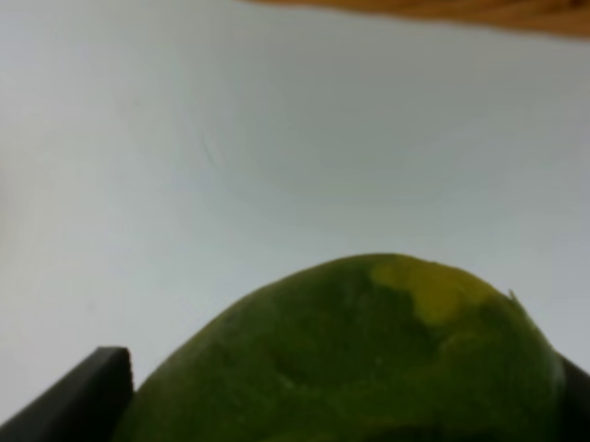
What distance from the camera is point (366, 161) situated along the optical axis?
21.3 cm

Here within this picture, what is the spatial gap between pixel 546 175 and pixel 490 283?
0.145 feet

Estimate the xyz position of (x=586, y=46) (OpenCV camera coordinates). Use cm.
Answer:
(9.9, -6.0, 20.5)

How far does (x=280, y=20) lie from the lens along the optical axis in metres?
0.201

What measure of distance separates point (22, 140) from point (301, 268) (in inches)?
4.23

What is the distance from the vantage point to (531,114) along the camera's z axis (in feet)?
0.690

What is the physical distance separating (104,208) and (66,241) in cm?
1.9

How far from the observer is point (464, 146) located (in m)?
0.212

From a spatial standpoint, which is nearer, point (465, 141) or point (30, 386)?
point (30, 386)

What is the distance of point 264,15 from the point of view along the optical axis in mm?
200

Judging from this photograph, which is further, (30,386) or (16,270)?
(16,270)

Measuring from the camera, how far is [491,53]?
205 millimetres

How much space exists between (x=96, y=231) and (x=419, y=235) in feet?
0.385

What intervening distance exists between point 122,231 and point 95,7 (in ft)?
0.250

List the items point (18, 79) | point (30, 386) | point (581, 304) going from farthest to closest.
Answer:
1. point (581, 304)
2. point (18, 79)
3. point (30, 386)

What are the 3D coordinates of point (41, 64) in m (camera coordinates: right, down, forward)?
(-0.085, -0.052, 0.203)

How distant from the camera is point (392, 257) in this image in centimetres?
21.6

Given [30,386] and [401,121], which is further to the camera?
[401,121]

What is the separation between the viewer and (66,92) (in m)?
0.205

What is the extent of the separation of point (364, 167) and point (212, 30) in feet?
0.230

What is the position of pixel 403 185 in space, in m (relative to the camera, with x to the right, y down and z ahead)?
(0.039, -0.013, 0.215)

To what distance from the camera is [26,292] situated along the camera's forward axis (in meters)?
0.221

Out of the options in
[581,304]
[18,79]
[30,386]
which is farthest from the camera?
[581,304]
